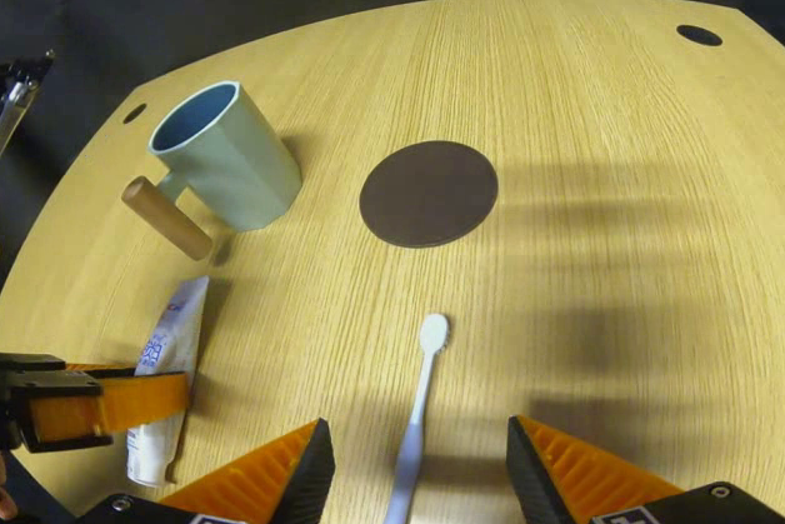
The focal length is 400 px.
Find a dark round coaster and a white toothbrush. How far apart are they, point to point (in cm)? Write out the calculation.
Dark round coaster: pixel (430, 190), depth ≈ 23.8 cm
White toothbrush: pixel (435, 328), depth ≈ 18.2 cm
Offset across the image ≈ 8.2 cm
Depth offset = 23.8 - 18.2 = 5.6 cm
Straight-line distance = √(offset across the image² + depth offset²) = √(8.2² + 5.6²) = 9.9 cm
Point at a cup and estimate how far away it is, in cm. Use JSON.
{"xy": [219, 146], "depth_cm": 20.2}
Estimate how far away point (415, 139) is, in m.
0.27
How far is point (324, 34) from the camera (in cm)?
43.3
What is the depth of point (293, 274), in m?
0.23
